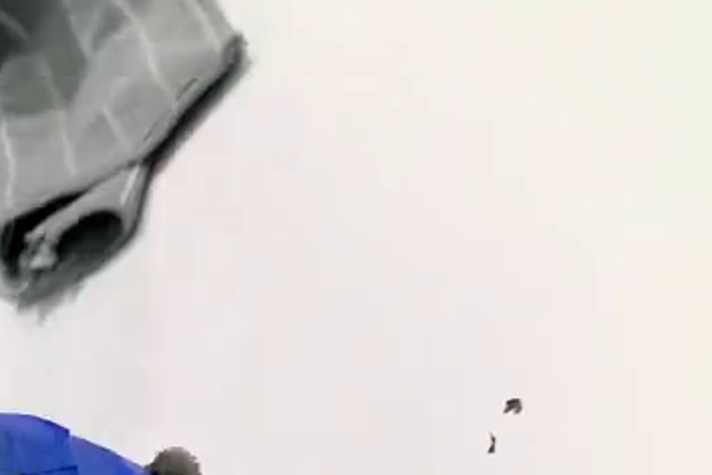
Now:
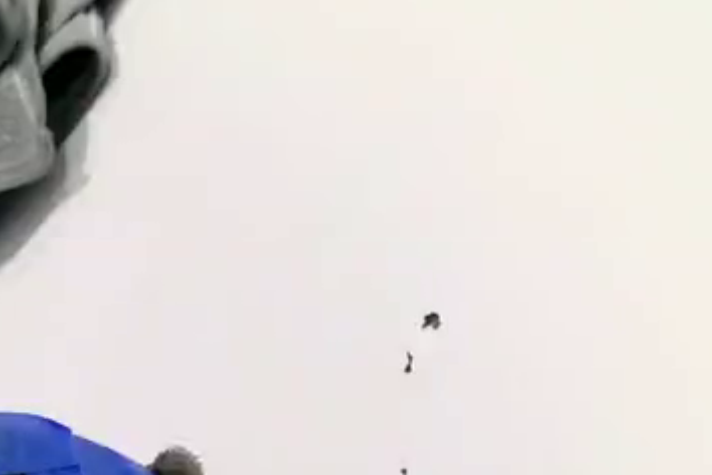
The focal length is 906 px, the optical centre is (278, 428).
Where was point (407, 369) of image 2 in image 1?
[489, 450]
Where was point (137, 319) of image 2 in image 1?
[226, 402]
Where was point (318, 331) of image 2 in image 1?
[402, 413]
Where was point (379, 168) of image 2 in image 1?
[457, 265]
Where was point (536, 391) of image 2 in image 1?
[615, 469]
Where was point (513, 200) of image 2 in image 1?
[587, 294]
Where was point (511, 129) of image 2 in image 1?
[583, 230]
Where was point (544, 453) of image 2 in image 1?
out of view
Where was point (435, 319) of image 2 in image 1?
[517, 404]
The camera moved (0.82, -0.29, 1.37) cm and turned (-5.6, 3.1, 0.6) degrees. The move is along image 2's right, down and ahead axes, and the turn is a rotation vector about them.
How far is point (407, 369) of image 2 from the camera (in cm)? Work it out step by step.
Same point in image 1: (489, 450)
Lens distortion: small
Corrected for the turn = (489, 450) rotated by (5.6, -3.1, -0.6) degrees = (438, 360)
Disparity in x = 438 - 407 = 31 px
Pixels from centre = 438 - 278 = 160 px
Depth = (focal length * move right - pixels from centre * move ahead) / disparity = (906 * 0.82 - 160 * 1.37) / 31 = (742.92 - 219.2) / 31 = 523.72 / 31 = 16.9 cm
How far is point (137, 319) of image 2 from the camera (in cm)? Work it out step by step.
Same point in image 1: (226, 402)
Lens distortion: small
Corrected for the turn = (226, 402) rotated by (5.6, -3.1, -0.6) degrees = (175, 313)
Disparity in x = 175 - 137 = 38 px
Pixels from centre = 175 - 278 = -103 px
Depth = (focal length * move right - pixels from centre * move ahead) / disparity = (906 * 0.82 - (-103) * 1.37) / 38 = (742.92 - (-141.11)) / 38 = 884.03 / 38 = 23.3 cm
